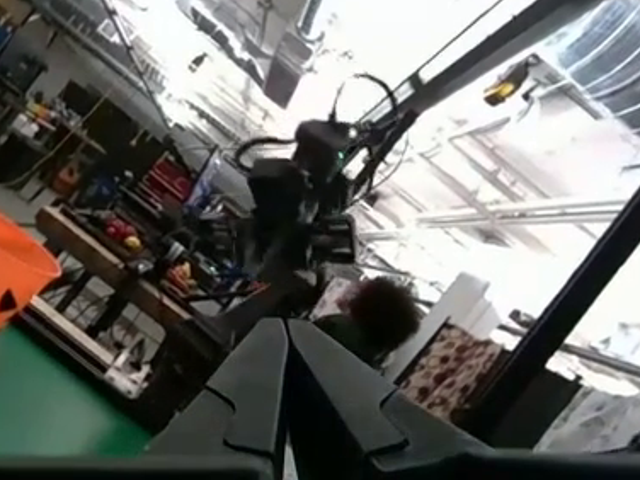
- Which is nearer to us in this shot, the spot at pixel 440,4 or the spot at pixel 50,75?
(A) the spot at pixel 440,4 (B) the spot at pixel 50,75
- A
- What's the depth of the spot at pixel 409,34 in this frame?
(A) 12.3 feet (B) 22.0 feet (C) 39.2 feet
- A
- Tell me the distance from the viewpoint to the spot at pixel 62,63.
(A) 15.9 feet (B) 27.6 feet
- A
